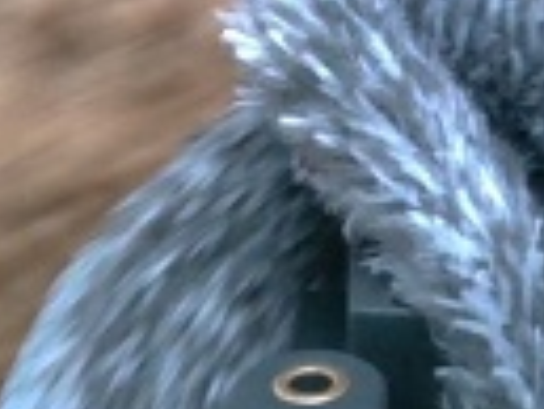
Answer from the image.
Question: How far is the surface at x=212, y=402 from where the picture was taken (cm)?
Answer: 10.0 cm

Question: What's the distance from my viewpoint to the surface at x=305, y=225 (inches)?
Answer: 4.1 in

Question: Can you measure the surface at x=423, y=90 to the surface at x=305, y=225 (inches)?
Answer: 0.8 in

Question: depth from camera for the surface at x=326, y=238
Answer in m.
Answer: 0.105 m

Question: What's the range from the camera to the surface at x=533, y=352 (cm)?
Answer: 8.0 cm

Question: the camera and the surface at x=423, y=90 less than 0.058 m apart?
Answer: nope

